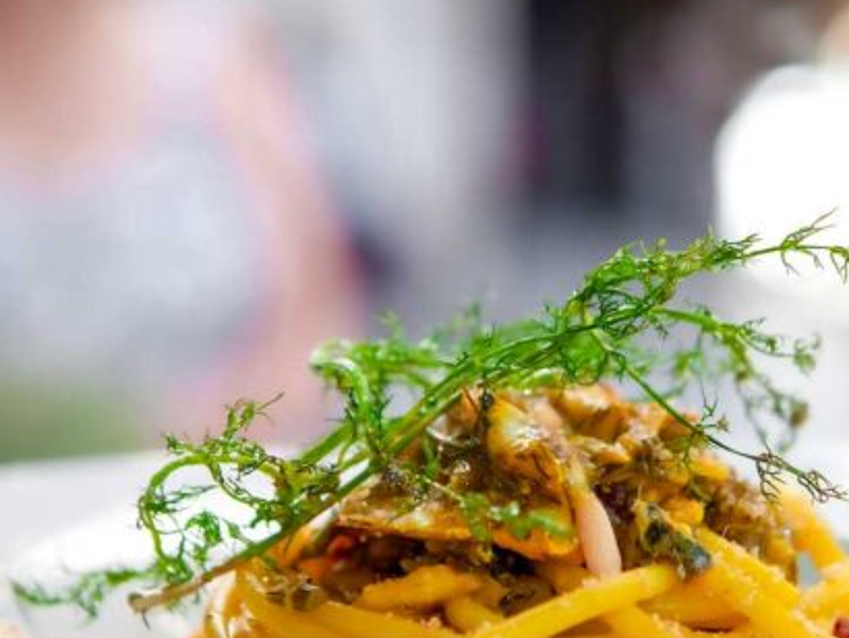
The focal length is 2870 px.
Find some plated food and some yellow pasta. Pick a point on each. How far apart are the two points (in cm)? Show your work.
Plated food: at (535, 504), depth ≈ 43.7 cm
Yellow pasta: at (566, 570), depth ≈ 44.1 cm
Gap across the image ≈ 1.1 cm
Depth gap = 44.1 - 43.7 = 0.4 cm
Total distance = sqrt(gap across the image^2 + depth gap^2) = sqrt(1.1^2 + 0.4^2) = 1.2 cm
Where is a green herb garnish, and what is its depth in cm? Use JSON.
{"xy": [475, 361], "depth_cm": 43.6}
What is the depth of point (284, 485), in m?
0.437
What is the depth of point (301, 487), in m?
0.436
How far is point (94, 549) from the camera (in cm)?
49.6
